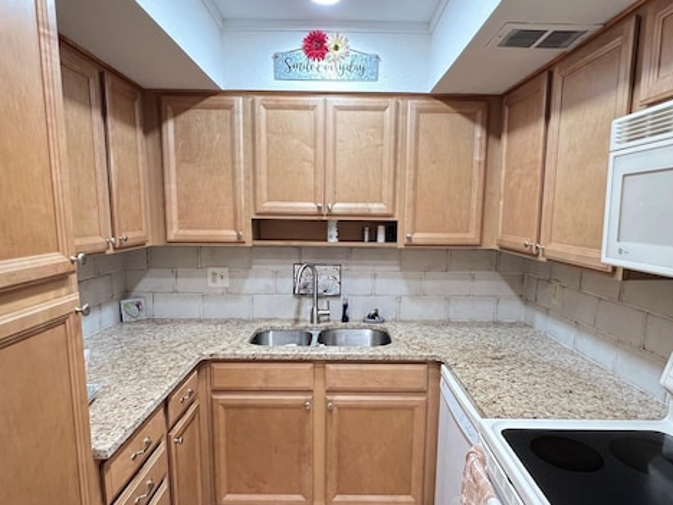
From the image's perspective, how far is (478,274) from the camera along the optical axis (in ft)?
8.29

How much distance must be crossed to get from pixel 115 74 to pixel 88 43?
1.05 feet

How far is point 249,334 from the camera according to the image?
2262 millimetres

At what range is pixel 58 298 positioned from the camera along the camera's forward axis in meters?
1.00

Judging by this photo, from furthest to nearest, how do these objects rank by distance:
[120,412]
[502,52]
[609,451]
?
[502,52] > [120,412] > [609,451]

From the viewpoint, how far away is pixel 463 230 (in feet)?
7.44

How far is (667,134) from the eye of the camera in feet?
3.11

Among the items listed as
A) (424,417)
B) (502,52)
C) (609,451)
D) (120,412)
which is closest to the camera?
(609,451)

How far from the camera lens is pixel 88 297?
2.17m

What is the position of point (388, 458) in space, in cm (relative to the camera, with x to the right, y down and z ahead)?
(26, 103, 200)

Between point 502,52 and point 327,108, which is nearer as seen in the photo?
point 502,52

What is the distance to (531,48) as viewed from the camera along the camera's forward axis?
1.59 metres

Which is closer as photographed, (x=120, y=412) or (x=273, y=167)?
(x=120, y=412)

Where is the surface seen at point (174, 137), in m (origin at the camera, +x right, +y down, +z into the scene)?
(-0.84, -0.59, 2.25)

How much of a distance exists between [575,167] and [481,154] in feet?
2.45

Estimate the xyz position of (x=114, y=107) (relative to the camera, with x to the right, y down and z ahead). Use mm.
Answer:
(-972, -631, 1912)

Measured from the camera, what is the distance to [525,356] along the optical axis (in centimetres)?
189

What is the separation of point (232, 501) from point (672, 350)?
78.9 inches

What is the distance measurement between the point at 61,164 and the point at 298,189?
4.33ft

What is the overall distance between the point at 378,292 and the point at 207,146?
1.27m

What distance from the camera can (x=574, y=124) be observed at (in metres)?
1.55

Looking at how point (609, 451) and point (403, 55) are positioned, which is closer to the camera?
point (609, 451)

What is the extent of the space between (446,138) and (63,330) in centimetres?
191
